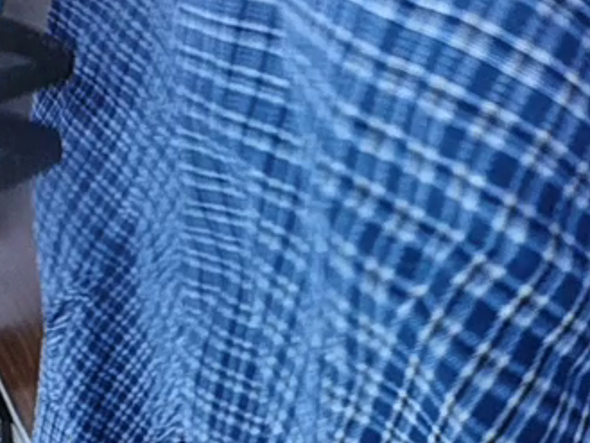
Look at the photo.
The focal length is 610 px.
Tell me the distance from the camera to the point at (51, 266). No need to be exact. Answer: 9 in.
the point at (26, 203) or the point at (433, 309) nearer to camera Answer: The point at (433, 309).
Please report the distance between the lens and the point at (216, 266). No need to be exact. Answer: 6 in.
What's the distance to the point at (504, 67) from the camera position? No need to be exact. Answer: 3 in.
What is the direct line distance between the point at (51, 266) and the point at (26, 203)? No need to be exact. Answer: 5 in.
If I'm looking through this camera, how far away is the point at (563, 108)? No need to be exact. Answer: 3 in.
From the camera's point of view, is the point at (526, 309) more than 7.5 in away? True or false? Answer: False.
